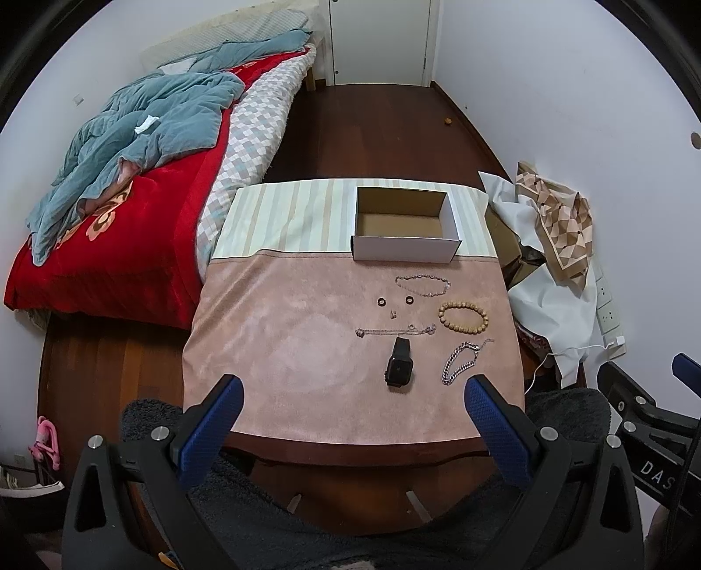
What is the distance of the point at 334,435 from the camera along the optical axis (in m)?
0.350

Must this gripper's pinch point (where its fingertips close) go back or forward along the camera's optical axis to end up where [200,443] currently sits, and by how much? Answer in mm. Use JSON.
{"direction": "back", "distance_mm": 62}

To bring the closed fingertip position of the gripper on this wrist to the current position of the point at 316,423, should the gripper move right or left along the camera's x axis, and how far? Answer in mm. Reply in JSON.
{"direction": "left", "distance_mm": 53}

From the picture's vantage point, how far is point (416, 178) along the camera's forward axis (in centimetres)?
121.8

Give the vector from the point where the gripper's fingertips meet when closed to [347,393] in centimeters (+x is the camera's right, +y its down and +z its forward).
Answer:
(-0.8, 10.7, 24.7)

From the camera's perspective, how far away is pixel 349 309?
43.6 cm

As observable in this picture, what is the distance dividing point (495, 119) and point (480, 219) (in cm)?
113.5

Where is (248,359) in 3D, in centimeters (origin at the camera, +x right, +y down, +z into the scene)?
(-16.7, 9.9, 39.9)

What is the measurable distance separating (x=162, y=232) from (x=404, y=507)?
3.232ft

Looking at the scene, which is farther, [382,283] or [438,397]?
[382,283]

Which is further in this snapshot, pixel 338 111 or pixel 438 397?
pixel 338 111

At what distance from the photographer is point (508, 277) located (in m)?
0.874

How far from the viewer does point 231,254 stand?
48.9 centimetres

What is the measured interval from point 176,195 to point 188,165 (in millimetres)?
138

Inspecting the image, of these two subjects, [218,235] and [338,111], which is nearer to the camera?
[218,235]

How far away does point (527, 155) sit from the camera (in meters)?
0.924

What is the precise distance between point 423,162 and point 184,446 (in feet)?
4.939

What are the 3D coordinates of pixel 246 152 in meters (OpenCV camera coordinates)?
(-0.297, -0.404, 0.628)

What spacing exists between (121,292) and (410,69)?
2578 millimetres

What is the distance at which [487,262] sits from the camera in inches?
18.58

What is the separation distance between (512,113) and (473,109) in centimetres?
49.0

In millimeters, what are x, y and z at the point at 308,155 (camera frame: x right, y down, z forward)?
(-245, -780, 1318)

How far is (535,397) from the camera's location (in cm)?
39.3

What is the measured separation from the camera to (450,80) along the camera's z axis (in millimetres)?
1482

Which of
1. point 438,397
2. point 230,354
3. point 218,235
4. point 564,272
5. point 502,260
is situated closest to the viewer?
point 438,397

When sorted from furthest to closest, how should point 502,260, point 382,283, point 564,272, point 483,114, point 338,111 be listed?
1. point 338,111
2. point 483,114
3. point 502,260
4. point 564,272
5. point 382,283

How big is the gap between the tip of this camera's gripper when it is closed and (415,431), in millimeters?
287
